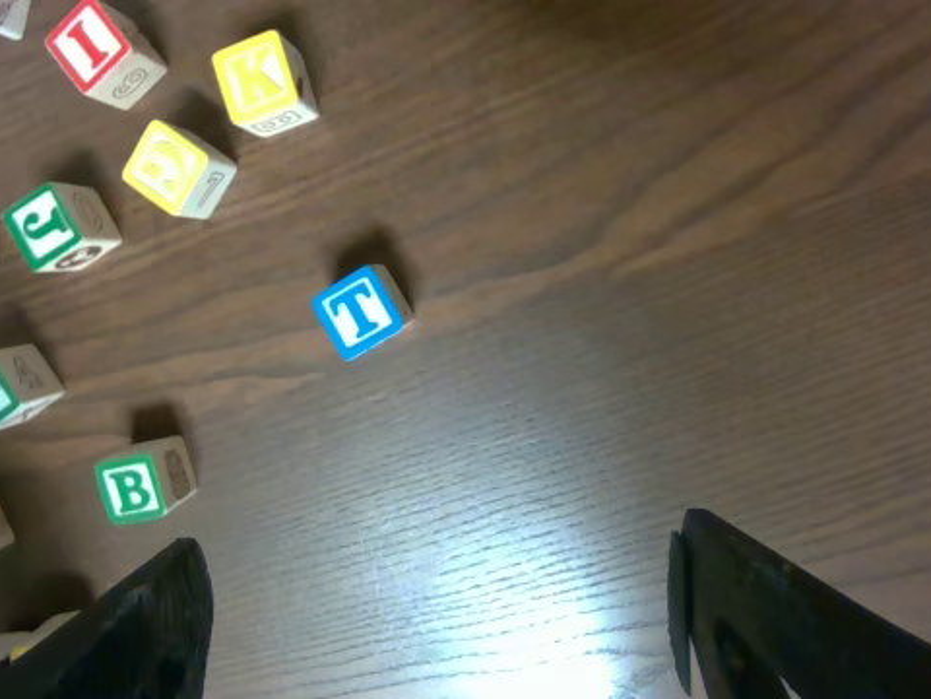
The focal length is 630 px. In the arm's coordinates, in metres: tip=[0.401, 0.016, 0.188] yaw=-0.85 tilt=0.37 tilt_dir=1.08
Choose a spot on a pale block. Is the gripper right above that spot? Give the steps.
Pale block: pixel (6, 387)
Where the gripper would land: (485, 386)
Offset right in the image ≈ -0.219 m
Offset up in the image ≈ -0.002 m
Image right, in the arm's axes = (cos(yaw), sin(yaw)) = (cos(-0.85), sin(-0.85)) = (0.660, -0.751)
Image up, in the arm's axes = (-sin(yaw), cos(yaw)) = (0.751, 0.660)
Move = offset right × image right + offset up × image up = -0.219 × (0.660, -0.751) + (-0.002) × (0.751, 0.660) = (-0.146, 0.163) m
Goal = tip + move = (0.401, 0.016) + (-0.146, 0.163) = (0.255, 0.179) m
Distance to move = √((-0.146)² + 0.163²) = 0.219 m
Lined up (within 0.02 m)? 0.219 ≥ 0.02, so no
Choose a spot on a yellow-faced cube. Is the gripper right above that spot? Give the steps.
Yellow-faced cube: pixel (179, 171)
Where the gripper would land: (485, 386)
Offset right in the image ≈ -0.127 m
Offset up in the image ≈ 0.093 m
Image right, in the arm's axes = (cos(yaw), sin(yaw)) = (cos(-0.85), sin(-0.85)) = (0.660, -0.751)
Image up, in the arm's axes = (-sin(yaw), cos(yaw)) = (0.751, 0.660)
Move = offset right × image right + offset up × image up = -0.127 × (0.660, -0.751) + 0.093 × (0.751, 0.660) = (-0.014, 0.157) m
Goal = tip + move = (0.401, 0.016) + (-0.014, 0.157) = (0.387, 0.173) m
Distance to move = √((-0.014)² + 0.157²) = 0.158 m
Lined up (within 0.02 m)? 0.158 ≥ 0.02, so no
